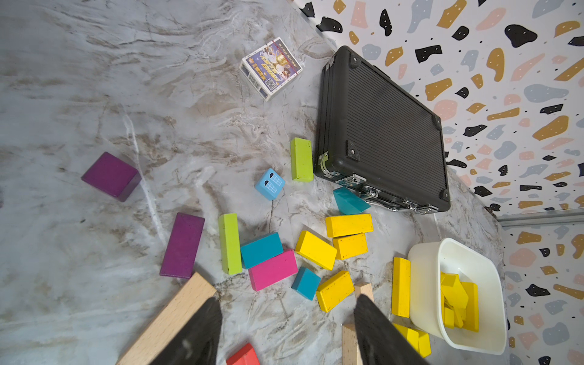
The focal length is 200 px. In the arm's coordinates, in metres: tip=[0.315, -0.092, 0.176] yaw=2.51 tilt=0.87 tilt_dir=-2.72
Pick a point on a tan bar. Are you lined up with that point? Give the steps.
Tan bar: pixel (171, 315)
Spot straight below the gripper: (214, 271)
Offset right in the image ≈ -0.040 m
Offset up in the image ≈ -0.034 m
Image right, in the arm's axes = (cos(yaw), sin(yaw)) = (cos(2.51), sin(2.51)) = (-0.807, 0.590)
Image up, in the arm's axes = (-sin(yaw), cos(yaw)) = (-0.590, -0.807)
Move = offset right × image right + offset up × image up = -0.040 × (-0.807, 0.590) + (-0.034) × (-0.590, -0.807) = (0.052, 0.004) m
Goal = tip + move = (0.315, -0.092) + (0.052, 0.004) = (0.367, -0.088) m
Distance to move = √(0.052² + 0.004²) = 0.052 m
Lined up (within 0.02 m)? 0.052 ≥ 0.02, so no
